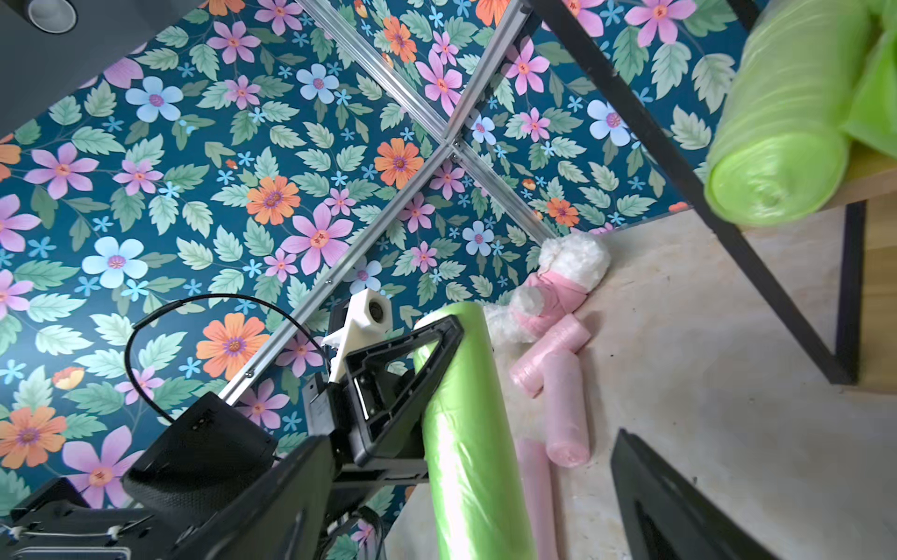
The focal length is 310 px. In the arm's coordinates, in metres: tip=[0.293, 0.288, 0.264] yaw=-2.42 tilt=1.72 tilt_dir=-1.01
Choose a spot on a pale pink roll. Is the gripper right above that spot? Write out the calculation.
Pale pink roll: pixel (568, 335)
Going straight down, the gripper lands: below the image
Offset right in the image ≈ 0.012 m
Offset up in the image ≈ 0.362 m
Image right, in the arm's axes = (cos(yaw), sin(yaw)) = (cos(-2.42), sin(-2.42)) = (-0.751, -0.661)
Image up, in the arm's axes = (-sin(yaw), cos(yaw)) = (0.661, -0.751)
Move = offset right × image right + offset up × image up = 0.012 × (-0.751, -0.661) + 0.362 × (0.661, -0.751) = (0.230, -0.280) m
Target = tip + move = (0.293, 0.288) + (0.230, -0.280) = (0.523, 0.008) m
Distance to move = √(0.230² + (-0.280)²) = 0.362 m
Lined up (within 0.02 m)? 0.362 ≥ 0.02, so no
